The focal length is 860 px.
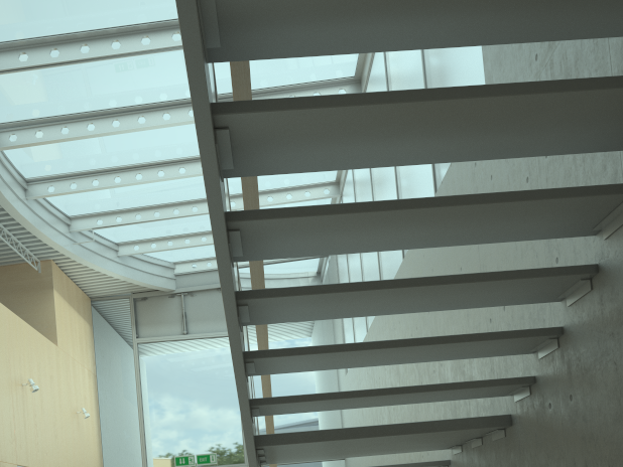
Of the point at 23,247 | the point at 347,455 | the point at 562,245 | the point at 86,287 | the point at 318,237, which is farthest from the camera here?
the point at 86,287

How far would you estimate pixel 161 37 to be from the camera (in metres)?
9.28

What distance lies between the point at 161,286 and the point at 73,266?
2347 millimetres

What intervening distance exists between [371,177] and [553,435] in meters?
6.76

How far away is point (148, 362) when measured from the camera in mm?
16753

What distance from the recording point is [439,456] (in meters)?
7.08

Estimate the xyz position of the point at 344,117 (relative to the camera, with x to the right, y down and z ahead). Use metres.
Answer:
(0.10, -0.34, 2.84)

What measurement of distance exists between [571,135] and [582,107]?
0.21m

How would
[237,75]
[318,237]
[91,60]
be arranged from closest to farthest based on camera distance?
[318,237] → [237,75] → [91,60]

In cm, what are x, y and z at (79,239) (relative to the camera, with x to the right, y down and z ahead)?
(-374, 11, 1428)

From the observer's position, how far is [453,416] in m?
6.49

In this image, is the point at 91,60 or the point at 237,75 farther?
the point at 91,60

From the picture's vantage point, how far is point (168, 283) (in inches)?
672

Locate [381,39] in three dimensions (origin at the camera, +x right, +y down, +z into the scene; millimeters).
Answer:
(205, -541, 2760)

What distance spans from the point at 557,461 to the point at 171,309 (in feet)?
44.7

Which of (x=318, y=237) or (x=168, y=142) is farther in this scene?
(x=168, y=142)

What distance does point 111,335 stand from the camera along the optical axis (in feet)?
55.4

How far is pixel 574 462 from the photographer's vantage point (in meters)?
3.91

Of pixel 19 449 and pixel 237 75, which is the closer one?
pixel 237 75

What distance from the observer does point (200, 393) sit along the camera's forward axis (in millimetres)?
16597

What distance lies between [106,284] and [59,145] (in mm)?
5267

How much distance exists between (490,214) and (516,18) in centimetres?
81

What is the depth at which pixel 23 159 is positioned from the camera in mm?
11678
